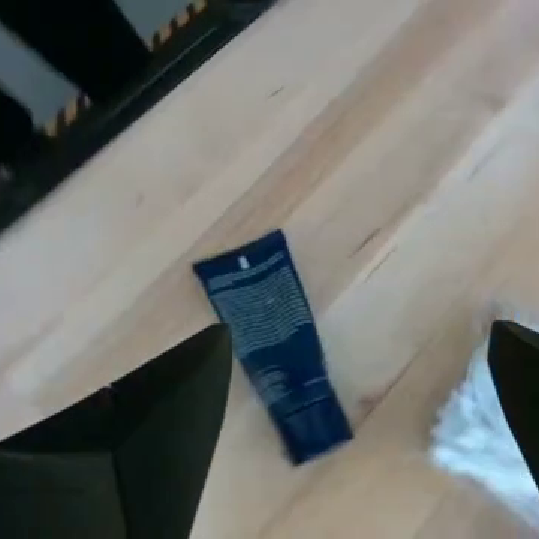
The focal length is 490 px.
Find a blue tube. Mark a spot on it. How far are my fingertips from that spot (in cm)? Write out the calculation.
Where the fingertips would meet: at (372, 350), depth: about 10.9 cm
Blue tube: at (249, 276), depth: about 22.6 cm
Forward = object depth - fingertip depth = 22.6 - 10.9 = 11.7 cm
Right of the fingertips: about -4.6 cm
Down from the fingertips: about -1.4 cm
Total distance = sqrt(forward^2 + right^2 + down^2) = sqrt(11.7^2 + (-4.6)^2 + (-1.4)^2) = 12.6 cm
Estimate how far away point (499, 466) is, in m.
0.211
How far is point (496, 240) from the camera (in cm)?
24.4
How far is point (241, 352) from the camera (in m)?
0.211
